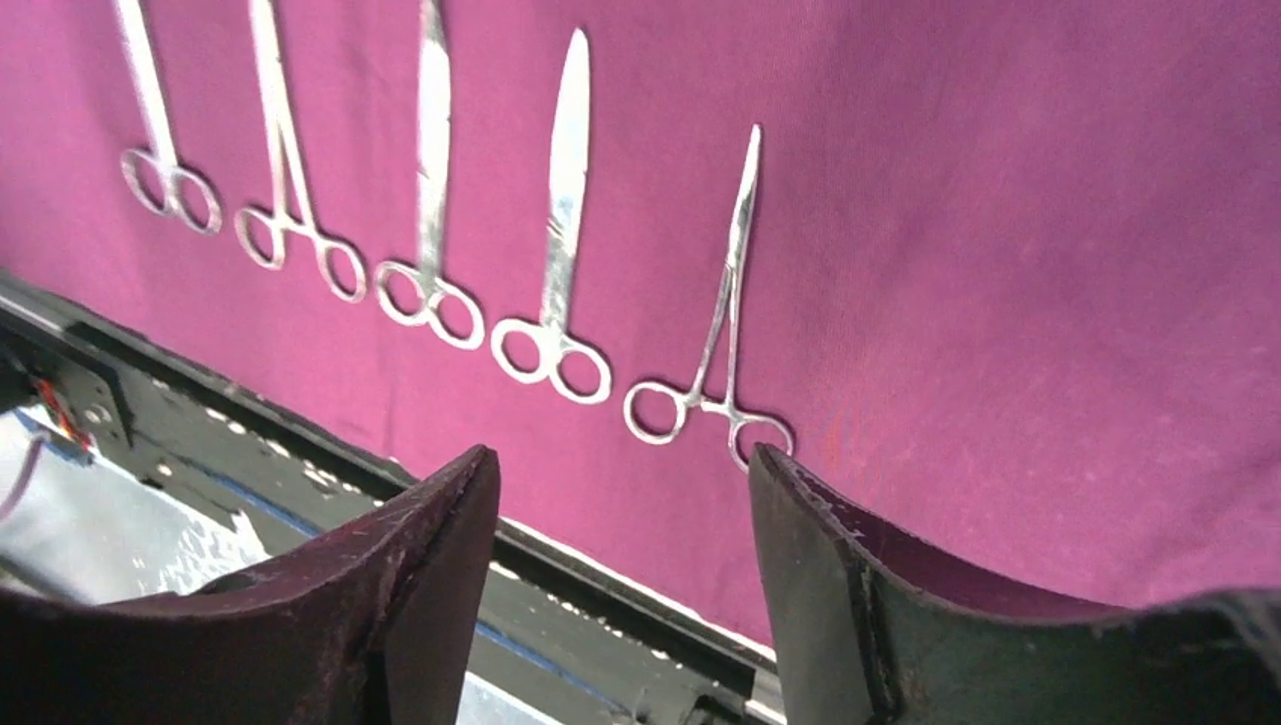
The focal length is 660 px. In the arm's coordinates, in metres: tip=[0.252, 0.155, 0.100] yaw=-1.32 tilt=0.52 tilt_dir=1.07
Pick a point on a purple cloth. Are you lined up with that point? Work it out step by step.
Purple cloth: at (1011, 320)
Where the gripper would land: (727, 308)
Gap right in the picture ≈ 0.083 m
Gap up in the picture ≈ 0.013 m
Picture right, in the arm's axes = (cos(yaw), sin(yaw)) = (cos(-1.32), sin(-1.32)) = (0.248, -0.969)
Picture up, in the arm's axes = (-sin(yaw), cos(yaw)) = (0.969, 0.248)
Move = gap right * picture right + gap up * picture up = 0.083 * (0.248, -0.969) + 0.013 * (0.969, 0.248) = (0.033, -0.077) m
Goal = tip + move = (0.252, 0.155) + (0.033, -0.077) = (0.285, 0.078) m
Length of the move = sqrt(0.033^2 + (-0.077)^2) = 0.084 m
Lined up (within 0.02 m)? 0.084 >= 0.02, so no
